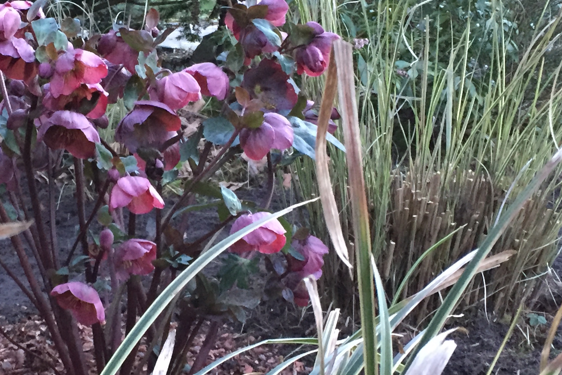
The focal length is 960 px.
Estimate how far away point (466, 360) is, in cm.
127.2
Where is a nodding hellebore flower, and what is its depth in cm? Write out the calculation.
Position in the image: (304, 267)
Opposite edges: (295, 303), (314, 236)
Size in pixels = √((314 - 295)² + (303 - 236)²) = 70 px
Real size ≈ 7.3 cm
Depth = focal length · real size / size in pixels = 960 · 7.3 / 70 = 100.1 cm
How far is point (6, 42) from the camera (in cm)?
82.6
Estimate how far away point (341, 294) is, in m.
1.364
